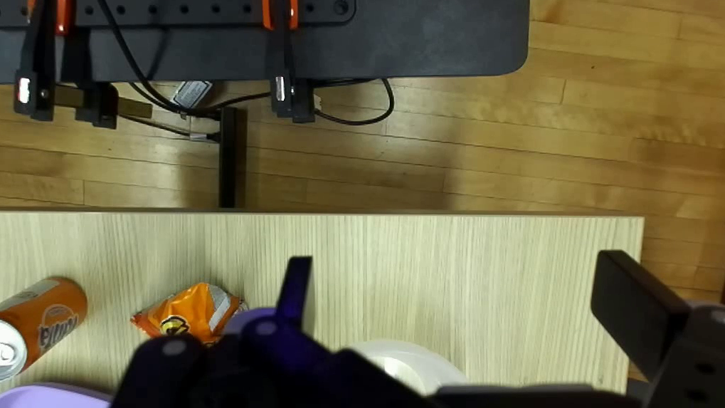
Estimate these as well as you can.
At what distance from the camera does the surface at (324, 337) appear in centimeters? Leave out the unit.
52.4
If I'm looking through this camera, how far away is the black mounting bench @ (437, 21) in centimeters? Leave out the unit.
44.8
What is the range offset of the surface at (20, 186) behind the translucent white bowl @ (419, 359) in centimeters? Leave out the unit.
72.5
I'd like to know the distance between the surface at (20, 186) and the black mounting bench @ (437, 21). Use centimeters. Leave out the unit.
114.5
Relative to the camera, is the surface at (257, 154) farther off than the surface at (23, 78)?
Yes.
